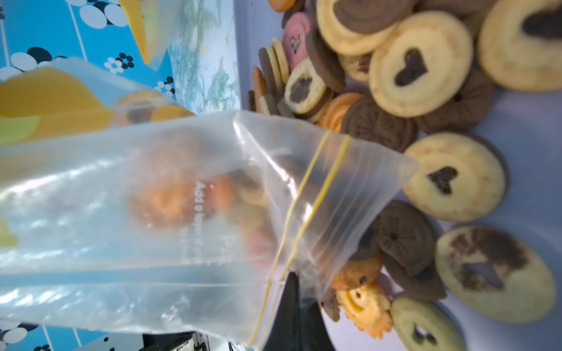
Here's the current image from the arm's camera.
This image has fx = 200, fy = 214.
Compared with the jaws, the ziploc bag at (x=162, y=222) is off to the left.
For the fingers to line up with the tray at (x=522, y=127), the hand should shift 7.1 centimeters to the right.
